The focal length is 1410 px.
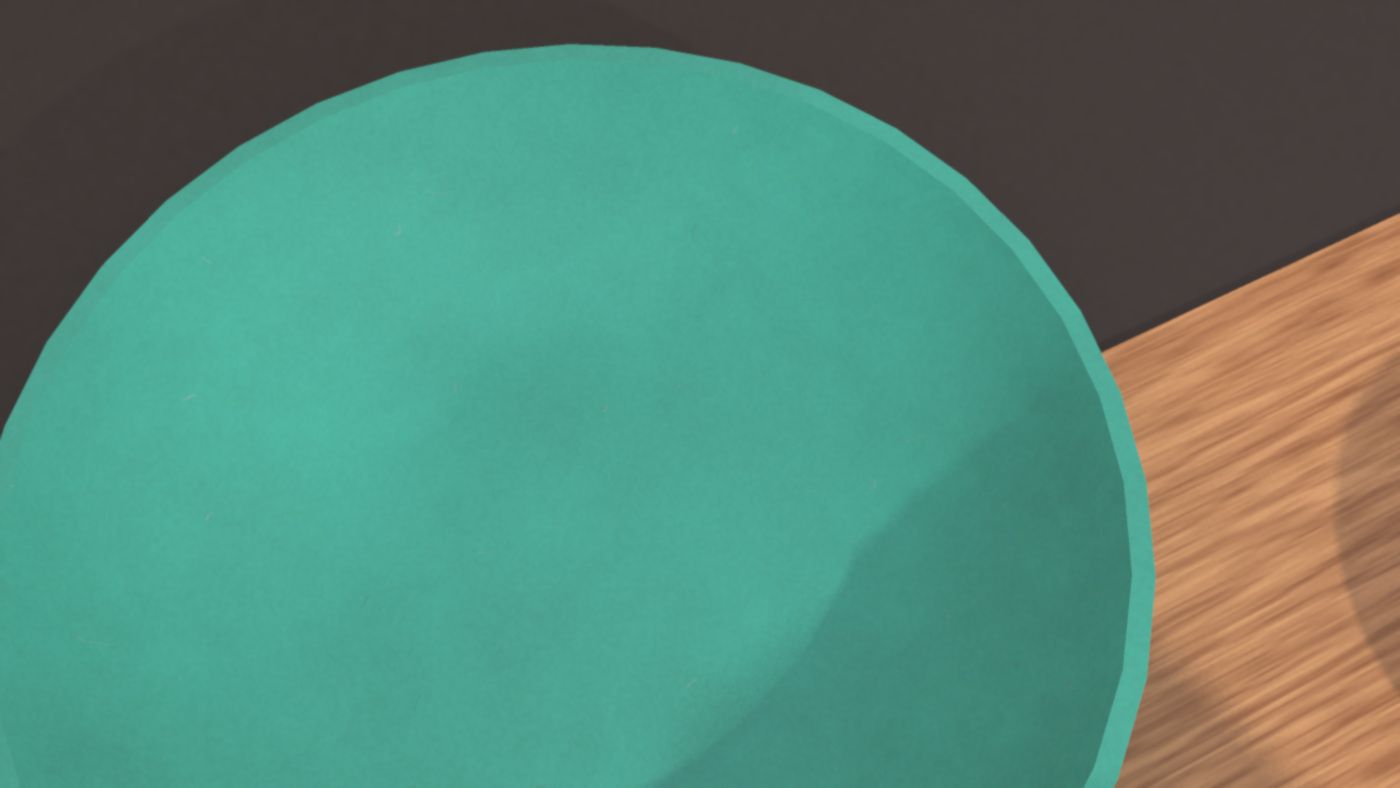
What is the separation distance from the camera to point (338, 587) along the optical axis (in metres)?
0.21

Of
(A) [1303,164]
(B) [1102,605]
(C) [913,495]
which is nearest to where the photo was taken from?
(B) [1102,605]

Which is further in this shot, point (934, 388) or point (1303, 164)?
point (1303, 164)

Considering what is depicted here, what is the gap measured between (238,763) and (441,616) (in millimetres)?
34

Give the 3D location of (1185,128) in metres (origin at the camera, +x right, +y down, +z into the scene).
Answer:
(0.087, -0.048, 0.253)

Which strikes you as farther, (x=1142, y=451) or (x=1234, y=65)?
(x=1234, y=65)

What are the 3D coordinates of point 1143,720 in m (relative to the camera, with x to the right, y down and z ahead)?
(0.064, 0.047, 0.203)

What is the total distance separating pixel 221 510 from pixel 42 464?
2.6 centimetres

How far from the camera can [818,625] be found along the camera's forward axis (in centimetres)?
20.5

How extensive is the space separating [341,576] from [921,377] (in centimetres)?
9.1

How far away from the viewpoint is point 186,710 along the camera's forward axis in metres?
0.19

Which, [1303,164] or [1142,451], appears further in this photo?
[1303,164]

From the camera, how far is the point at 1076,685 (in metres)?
0.18

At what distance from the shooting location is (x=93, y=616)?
0.620 feet

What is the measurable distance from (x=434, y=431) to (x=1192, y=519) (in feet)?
0.39

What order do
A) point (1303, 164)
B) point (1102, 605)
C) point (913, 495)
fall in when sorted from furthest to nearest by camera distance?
1. point (1303, 164)
2. point (913, 495)
3. point (1102, 605)

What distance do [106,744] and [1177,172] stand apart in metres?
0.19

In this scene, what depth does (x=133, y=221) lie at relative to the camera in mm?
243

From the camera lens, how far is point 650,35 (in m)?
0.26

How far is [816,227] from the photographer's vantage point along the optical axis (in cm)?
22.0

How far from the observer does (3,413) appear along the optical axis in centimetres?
22.7

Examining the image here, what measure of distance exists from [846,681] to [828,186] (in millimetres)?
75

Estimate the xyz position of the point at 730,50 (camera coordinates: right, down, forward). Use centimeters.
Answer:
(0.6, -6.3, 26.1)
